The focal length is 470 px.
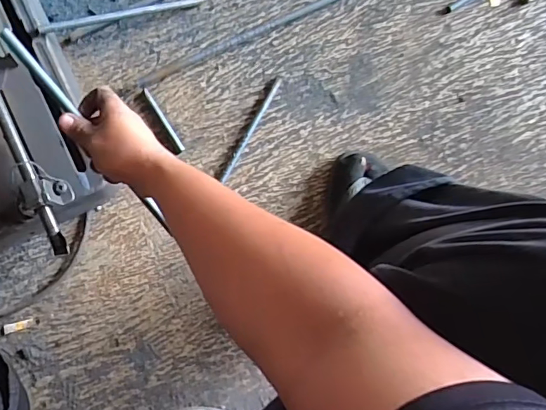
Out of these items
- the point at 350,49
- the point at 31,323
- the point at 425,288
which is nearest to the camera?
the point at 425,288

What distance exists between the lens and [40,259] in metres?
0.635

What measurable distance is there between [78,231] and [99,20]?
307 millimetres

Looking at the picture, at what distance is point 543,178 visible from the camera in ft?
2.607

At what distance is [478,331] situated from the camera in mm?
313

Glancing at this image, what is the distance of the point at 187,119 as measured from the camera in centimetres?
70.2

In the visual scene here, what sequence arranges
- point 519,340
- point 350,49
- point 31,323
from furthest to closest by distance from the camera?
point 350,49, point 31,323, point 519,340

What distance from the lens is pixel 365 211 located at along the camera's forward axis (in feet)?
1.745

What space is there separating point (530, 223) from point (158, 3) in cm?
59.6

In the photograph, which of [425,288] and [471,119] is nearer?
[425,288]

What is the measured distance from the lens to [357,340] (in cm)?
27.1

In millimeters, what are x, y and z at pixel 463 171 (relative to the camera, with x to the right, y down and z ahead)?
(283, -53, 782)

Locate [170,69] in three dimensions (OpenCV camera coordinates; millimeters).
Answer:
(-160, -208, 705)

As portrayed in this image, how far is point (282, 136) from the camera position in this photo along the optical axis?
73.1cm

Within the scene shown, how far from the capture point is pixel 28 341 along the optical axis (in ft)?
2.031

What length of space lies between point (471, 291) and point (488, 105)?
1.858 ft

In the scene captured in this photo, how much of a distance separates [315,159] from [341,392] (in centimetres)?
51.2

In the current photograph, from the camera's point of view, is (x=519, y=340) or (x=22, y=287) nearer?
(x=519, y=340)

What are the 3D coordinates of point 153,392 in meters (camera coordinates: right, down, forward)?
(-0.169, 0.260, 0.648)

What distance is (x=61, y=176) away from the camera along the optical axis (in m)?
0.589

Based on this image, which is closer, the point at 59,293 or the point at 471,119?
the point at 59,293

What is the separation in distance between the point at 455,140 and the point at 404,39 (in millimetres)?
177

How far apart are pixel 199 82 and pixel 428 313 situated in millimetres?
506
